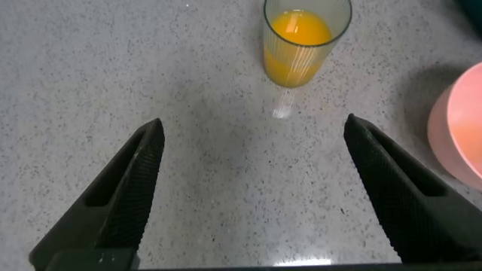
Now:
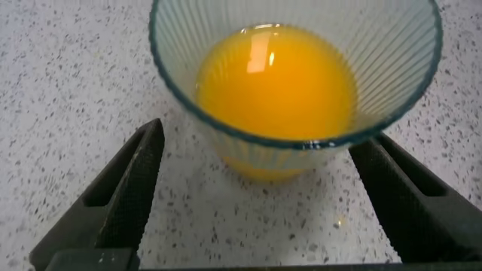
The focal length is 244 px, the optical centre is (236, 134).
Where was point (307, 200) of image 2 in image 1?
[308, 97]
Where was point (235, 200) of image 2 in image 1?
[273, 96]
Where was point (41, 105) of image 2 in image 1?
[170, 45]
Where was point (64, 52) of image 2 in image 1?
[178, 17]
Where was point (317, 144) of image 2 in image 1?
[311, 46]
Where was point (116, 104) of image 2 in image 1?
[211, 47]
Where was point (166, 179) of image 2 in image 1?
[239, 85]
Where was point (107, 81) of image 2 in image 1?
[205, 35]
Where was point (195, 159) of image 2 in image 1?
[253, 76]
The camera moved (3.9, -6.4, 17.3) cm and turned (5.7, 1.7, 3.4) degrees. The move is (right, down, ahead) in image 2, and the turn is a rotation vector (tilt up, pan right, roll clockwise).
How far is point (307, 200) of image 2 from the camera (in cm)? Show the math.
Match in image 1: (308, 97)
Lens distortion: small
Corrected for the turn = (308, 97) rotated by (-5.7, -1.7, -3.4) degrees = (298, 118)
Shift in y = 118 - 200 = -82 px
Pixels from centre = 118 - 134 = -16 px
Depth = (focal length · move down - pixels from centre · move ahead) / shift = (244 · (-6.4) - (-16) · 17.3) / (-82) = (-1561.6 - (-276.8)) / (-82) = -1284.8 / (-82) = 15.7 cm
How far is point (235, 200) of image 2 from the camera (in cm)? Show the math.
Match in image 1: (273, 96)
Lens distortion: small
Corrected for the turn = (273, 96) rotated by (-5.7, -1.7, -3.4) degrees = (264, 119)
Shift in y = 119 - 200 = -81 px
Pixels from centre = 119 - 134 = -15 px
Depth = (focal length · move down - pixels from centre · move ahead) / shift = (244 · (-6.4) - (-15) · 17.3) / (-81) = (-1561.6 - (-259.5)) / (-81) = -1302.1 / (-81) = 16.1 cm
